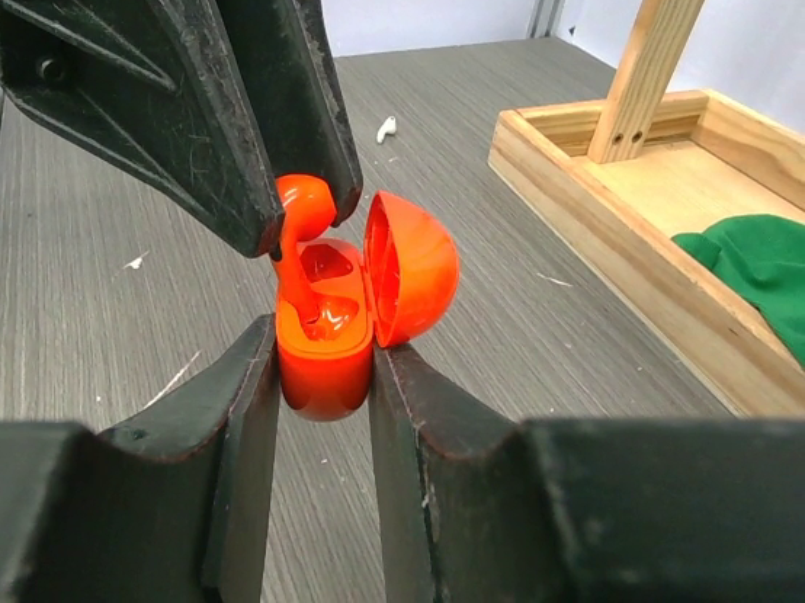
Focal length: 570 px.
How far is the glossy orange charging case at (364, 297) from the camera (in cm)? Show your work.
Actual size ≈ 3.8 cm
Edges: (276, 297), (451, 297)
Size in pixels = 451 - 276 = 175 px
Distance = focal length · actual size / size in pixels = 570 · 3.8 / 175 = 12.4 cm
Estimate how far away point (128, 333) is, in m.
0.345
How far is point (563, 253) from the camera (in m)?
0.422
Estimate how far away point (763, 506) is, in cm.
3.1
